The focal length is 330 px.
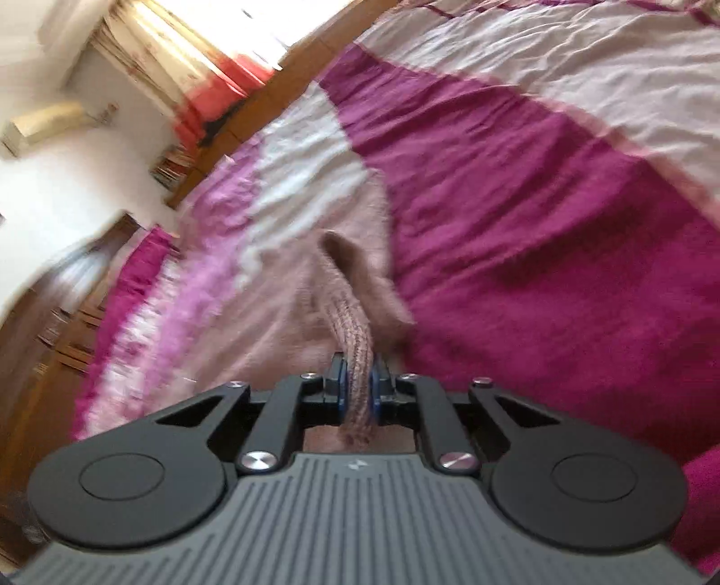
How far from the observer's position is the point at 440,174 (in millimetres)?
275

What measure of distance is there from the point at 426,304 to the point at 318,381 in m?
0.11

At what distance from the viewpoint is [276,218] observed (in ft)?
1.82

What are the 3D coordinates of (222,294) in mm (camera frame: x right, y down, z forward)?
(-250, 27, 576)

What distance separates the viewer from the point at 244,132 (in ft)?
7.24

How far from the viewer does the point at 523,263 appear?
160 millimetres

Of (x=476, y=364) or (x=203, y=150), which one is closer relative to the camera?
(x=476, y=364)

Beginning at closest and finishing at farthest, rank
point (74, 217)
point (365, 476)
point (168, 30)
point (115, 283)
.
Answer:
point (365, 476), point (115, 283), point (74, 217), point (168, 30)

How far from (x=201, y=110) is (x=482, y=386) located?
2787mm

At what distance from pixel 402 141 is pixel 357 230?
148mm

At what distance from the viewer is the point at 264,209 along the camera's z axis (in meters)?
0.64

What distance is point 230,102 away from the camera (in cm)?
219.3

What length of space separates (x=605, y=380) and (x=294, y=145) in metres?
0.85

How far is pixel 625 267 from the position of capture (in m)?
0.12

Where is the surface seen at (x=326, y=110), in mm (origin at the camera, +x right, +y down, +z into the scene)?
(-89, -460, 830)

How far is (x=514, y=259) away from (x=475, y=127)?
0.17 meters

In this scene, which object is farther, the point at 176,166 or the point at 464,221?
the point at 176,166

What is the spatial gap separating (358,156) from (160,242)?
4.213ft

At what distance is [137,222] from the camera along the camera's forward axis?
1.96m

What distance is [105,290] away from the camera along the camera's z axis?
136.2 centimetres

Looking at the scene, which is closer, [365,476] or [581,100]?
[365,476]

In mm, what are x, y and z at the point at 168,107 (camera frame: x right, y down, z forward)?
(-1582, -1426, 2172)

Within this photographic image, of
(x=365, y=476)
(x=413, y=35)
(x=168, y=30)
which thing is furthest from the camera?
(x=168, y=30)
